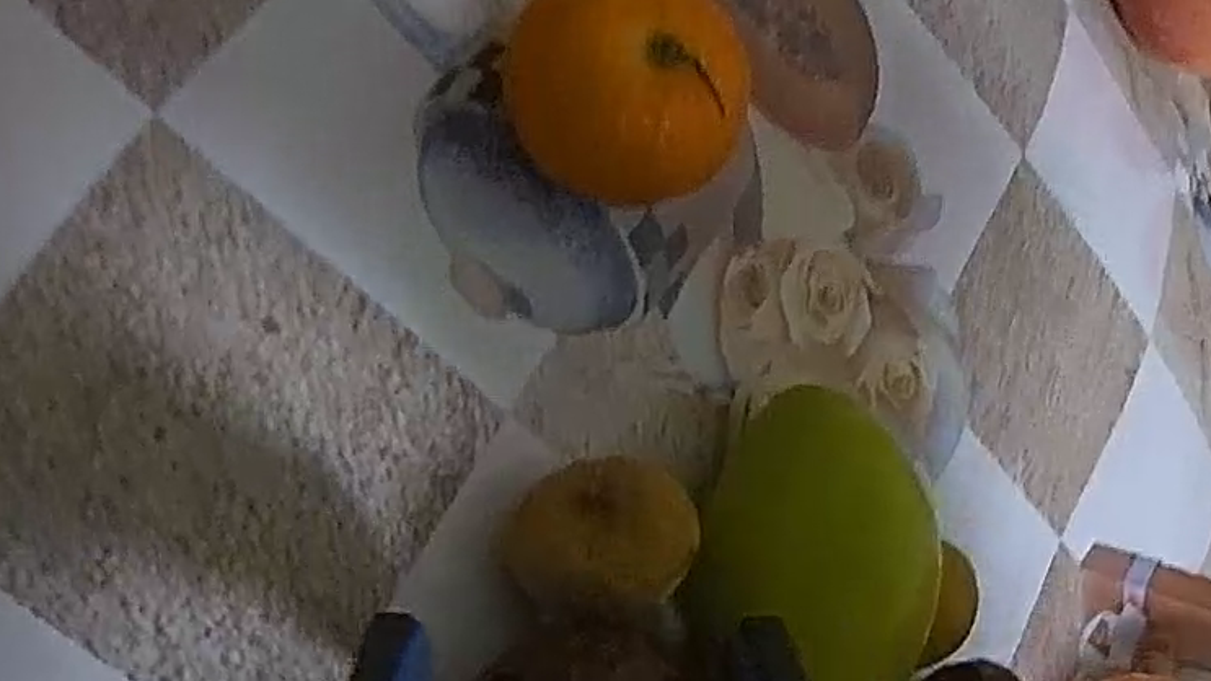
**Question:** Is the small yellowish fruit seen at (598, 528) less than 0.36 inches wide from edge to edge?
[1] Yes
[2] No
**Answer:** 2

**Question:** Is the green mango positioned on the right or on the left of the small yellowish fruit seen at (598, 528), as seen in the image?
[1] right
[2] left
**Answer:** 1

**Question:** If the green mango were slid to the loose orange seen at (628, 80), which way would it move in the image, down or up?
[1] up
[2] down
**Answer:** 1

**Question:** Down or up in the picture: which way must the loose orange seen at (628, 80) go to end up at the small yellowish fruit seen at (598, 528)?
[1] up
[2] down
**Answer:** 2

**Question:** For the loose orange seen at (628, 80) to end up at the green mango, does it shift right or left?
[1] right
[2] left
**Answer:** 1

